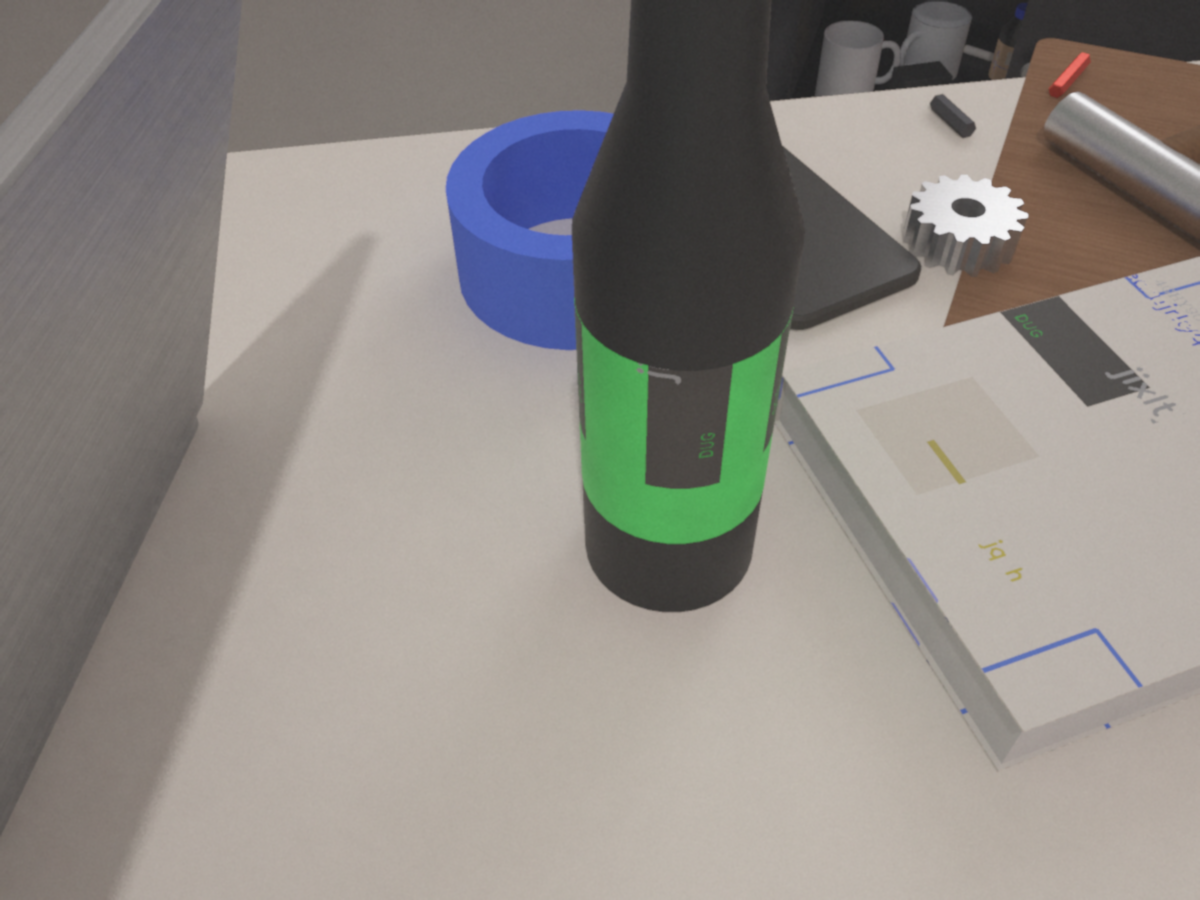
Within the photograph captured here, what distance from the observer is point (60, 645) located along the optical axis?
30.8 cm

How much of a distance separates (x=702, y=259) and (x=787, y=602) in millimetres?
153

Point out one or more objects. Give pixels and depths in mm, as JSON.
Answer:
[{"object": "gear", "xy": [964, 225], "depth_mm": 459}]

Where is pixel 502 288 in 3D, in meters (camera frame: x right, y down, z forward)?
(-0.040, -0.066, 0.423)

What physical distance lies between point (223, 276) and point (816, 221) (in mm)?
272

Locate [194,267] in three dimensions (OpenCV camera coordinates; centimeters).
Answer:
(-12.6, -5.7, 32.5)

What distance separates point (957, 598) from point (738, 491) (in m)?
0.08

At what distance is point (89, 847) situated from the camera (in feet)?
1.00

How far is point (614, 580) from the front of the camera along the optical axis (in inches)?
13.84

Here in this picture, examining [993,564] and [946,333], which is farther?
[946,333]

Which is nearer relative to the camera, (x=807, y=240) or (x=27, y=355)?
(x=27, y=355)

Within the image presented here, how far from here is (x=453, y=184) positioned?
0.44 metres

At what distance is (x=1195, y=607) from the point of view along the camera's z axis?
319 millimetres

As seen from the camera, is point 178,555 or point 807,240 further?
point 807,240

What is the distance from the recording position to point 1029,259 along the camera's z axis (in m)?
0.47

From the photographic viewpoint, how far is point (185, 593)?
0.36m

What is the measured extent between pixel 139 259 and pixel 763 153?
0.516ft

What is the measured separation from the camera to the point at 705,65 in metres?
0.22
